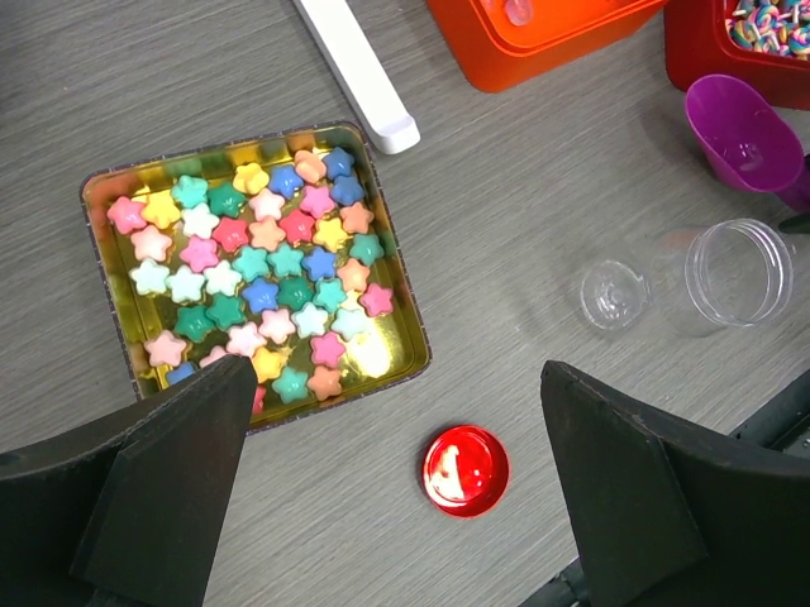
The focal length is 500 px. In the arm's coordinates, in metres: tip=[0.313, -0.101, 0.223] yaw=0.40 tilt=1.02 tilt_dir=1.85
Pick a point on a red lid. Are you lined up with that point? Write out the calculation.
Red lid: at (465, 474)
Going straight down, the gripper lands at: (342, 369)
Error right in the picture ≈ 0.090 m
Error up in the picture ≈ -0.076 m
Picture right, in the arm's axes = (cos(yaw), sin(yaw)) = (cos(0.40), sin(0.40)) = (0.921, 0.389)
Picture up, in the arm's axes = (-sin(yaw), cos(yaw)) = (-0.389, 0.921)
Move = error right · picture right + error up · picture up = 0.090 · (0.921, 0.389) + (-0.076) · (-0.389, 0.921) = (0.112, -0.035) m
New position = tip + move = (0.313, -0.101) + (0.112, -0.035) = (0.425, -0.136) m
Distance to move = √(0.112² + (-0.035)²) = 0.117 m
Lined up (within 0.02 m)? 0.117 ≥ 0.02, so no
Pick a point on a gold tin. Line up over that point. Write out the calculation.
Gold tin: at (384, 357)
Going straight down, the gripper lands at: (342, 369)
Error right in the picture ≈ 0.029 m
Error up in the picture ≈ 0.009 m
Picture right, in the arm's axes = (cos(yaw), sin(yaw)) = (cos(0.40), sin(0.40)) = (0.921, 0.389)
Picture up, in the arm's axes = (-sin(yaw), cos(yaw)) = (-0.389, 0.921)
Move = error right · picture right + error up · picture up = 0.029 · (0.921, 0.389) + 0.009 · (-0.389, 0.921) = (0.023, 0.020) m
New position = tip + move = (0.313, -0.101) + (0.023, 0.020) = (0.336, -0.081) m
Distance to move = √(0.023² + 0.020²) = 0.030 m
Lined up before moving (within 0.02 m)? 0.030 ≥ 0.02, so no
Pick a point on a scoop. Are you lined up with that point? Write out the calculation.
Scoop: at (752, 148)
Going straight down, the gripper lands at: (342, 369)
Error right in the picture ≈ 0.347 m
Error up in the picture ≈ 0.187 m
Picture right, in the arm's axes = (cos(yaw), sin(yaw)) = (cos(0.40), sin(0.40)) = (0.921, 0.389)
Picture up, in the arm's axes = (-sin(yaw), cos(yaw)) = (-0.389, 0.921)
Move = error right · picture right + error up · picture up = 0.347 · (0.921, 0.389) + 0.187 · (-0.389, 0.921) = (0.247, 0.307) m
New position = tip + move = (0.313, -0.101) + (0.247, 0.307) = (0.560, 0.206) m
Distance to move = √(0.247² + 0.307²) = 0.394 m
Lined up (within 0.02 m)? 0.394 ≥ 0.02, so no
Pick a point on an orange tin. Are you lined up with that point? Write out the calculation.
Orange tin: at (499, 53)
Going straight down, the gripper lands at: (342, 369)
Error right in the picture ≈ 0.104 m
Error up in the picture ≈ 0.220 m
Picture right, in the arm's axes = (cos(yaw), sin(yaw)) = (cos(0.40), sin(0.40)) = (0.921, 0.389)
Picture up, in the arm's axes = (-sin(yaw), cos(yaw)) = (-0.389, 0.921)
Move = error right · picture right + error up · picture up = 0.104 · (0.921, 0.389) + 0.220 · (-0.389, 0.921) = (0.010, 0.243) m
New position = tip + move = (0.313, -0.101) + (0.010, 0.243) = (0.323, 0.142) m
Distance to move = √(0.010² + 0.243²) = 0.243 m
Lined up (within 0.02 m)? 0.243 ≥ 0.02, so no
